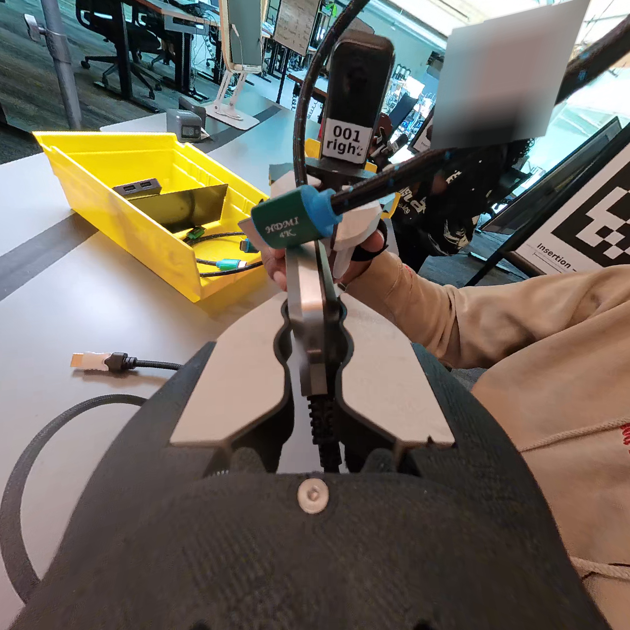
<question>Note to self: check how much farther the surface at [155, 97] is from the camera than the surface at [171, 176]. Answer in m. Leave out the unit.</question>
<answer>2.31</answer>
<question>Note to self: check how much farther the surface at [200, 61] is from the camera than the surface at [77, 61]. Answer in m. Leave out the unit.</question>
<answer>1.17</answer>
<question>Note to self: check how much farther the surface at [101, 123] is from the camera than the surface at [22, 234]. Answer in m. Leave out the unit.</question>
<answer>1.71</answer>
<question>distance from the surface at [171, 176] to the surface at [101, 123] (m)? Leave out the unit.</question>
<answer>2.40</answer>
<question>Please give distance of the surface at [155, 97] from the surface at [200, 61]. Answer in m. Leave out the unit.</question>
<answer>1.73</answer>
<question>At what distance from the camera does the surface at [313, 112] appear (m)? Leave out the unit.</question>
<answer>2.85</answer>
